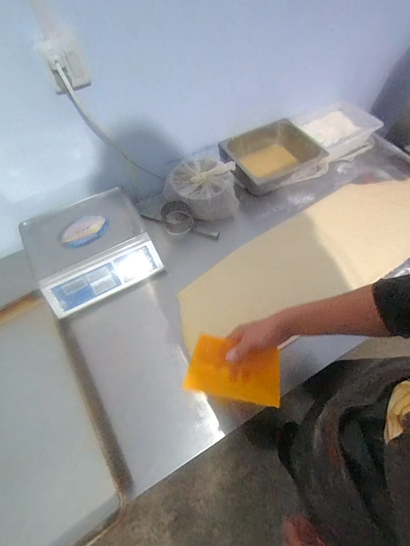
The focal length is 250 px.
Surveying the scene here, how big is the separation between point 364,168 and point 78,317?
1.175 metres

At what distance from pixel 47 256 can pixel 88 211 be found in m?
0.190

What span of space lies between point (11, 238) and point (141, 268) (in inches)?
18.30

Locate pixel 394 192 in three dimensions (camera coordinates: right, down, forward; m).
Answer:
(0.705, -0.300, 0.912)

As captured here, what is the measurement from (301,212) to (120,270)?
2.117ft

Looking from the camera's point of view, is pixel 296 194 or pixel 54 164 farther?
pixel 296 194

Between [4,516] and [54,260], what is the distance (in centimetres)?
62.8

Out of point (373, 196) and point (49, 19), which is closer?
point (49, 19)

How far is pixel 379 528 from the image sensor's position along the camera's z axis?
0.309 meters

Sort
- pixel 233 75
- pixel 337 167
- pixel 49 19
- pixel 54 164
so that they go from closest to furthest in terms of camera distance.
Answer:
1. pixel 49 19
2. pixel 54 164
3. pixel 233 75
4. pixel 337 167

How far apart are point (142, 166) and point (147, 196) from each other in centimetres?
11.2

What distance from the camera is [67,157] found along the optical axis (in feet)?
2.407

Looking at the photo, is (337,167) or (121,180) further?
(337,167)

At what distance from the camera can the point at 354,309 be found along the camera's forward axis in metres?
0.437

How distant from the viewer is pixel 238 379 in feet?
1.623

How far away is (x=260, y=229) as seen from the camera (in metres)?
0.909

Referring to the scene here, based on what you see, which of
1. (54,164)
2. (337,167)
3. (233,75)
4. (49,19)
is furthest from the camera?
(337,167)

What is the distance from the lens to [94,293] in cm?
71.0

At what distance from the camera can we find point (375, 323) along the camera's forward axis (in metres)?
0.422

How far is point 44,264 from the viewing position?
0.764 m

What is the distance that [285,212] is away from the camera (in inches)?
35.19

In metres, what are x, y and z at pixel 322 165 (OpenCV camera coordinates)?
(0.451, -0.413, 0.944)

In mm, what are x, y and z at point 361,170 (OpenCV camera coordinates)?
(623, -409, 973)
